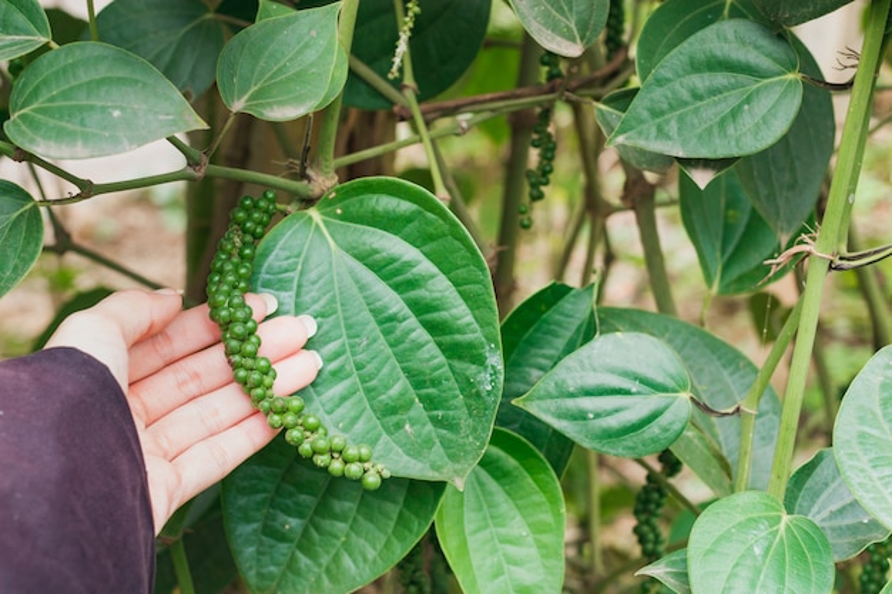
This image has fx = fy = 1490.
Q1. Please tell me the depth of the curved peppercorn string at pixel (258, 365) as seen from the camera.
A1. It's 553 millimetres away.

